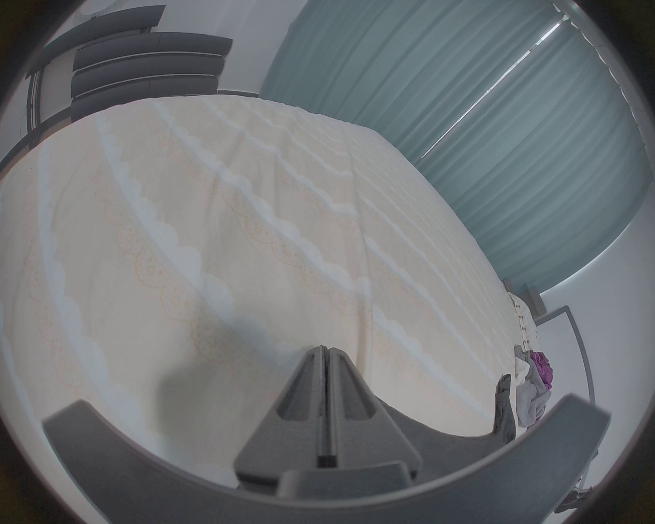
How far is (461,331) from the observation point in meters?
0.219

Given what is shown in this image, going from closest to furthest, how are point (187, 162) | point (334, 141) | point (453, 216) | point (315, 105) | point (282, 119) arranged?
point (187, 162), point (282, 119), point (334, 141), point (453, 216), point (315, 105)

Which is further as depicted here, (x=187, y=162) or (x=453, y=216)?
(x=453, y=216)

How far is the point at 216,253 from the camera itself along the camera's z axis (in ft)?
0.329

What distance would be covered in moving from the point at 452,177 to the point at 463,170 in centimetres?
9.7

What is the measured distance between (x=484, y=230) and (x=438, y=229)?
1154mm

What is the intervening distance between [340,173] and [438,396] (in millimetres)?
310

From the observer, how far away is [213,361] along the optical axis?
7.2 cm

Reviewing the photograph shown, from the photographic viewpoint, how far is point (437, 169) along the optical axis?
1026mm

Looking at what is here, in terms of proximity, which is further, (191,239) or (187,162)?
(187,162)

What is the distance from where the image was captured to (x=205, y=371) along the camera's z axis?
0.067 metres

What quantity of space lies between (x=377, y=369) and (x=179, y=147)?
266mm

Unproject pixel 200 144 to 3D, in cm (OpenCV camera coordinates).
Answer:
(-13.1, -12.2, 13.7)

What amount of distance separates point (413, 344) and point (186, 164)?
0.887 ft

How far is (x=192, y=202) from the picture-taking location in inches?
4.21

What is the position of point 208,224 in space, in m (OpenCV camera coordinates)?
(-0.082, -0.026, 0.106)

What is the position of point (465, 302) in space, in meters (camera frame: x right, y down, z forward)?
(0.265, 0.078, 0.280)

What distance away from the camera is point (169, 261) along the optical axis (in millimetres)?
82

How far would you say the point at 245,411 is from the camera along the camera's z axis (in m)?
0.066

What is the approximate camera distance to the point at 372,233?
0.206 m

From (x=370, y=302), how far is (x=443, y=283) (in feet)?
0.618

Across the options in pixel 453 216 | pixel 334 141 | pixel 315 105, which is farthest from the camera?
pixel 315 105

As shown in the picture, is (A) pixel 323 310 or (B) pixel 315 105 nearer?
(A) pixel 323 310
